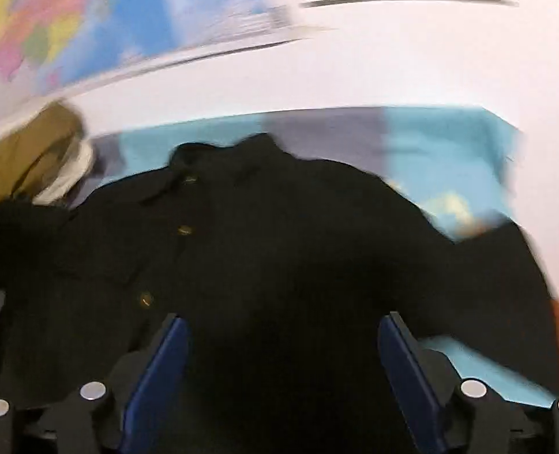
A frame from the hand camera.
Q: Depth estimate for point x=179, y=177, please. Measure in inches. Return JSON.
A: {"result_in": 16}
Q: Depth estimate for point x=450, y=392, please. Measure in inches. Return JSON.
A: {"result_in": 3}
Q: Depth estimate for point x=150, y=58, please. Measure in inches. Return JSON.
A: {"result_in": 18}
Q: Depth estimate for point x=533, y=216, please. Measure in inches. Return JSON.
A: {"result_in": 19}
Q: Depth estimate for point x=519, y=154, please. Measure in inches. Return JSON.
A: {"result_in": 17}
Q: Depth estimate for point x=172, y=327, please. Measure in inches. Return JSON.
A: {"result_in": 4}
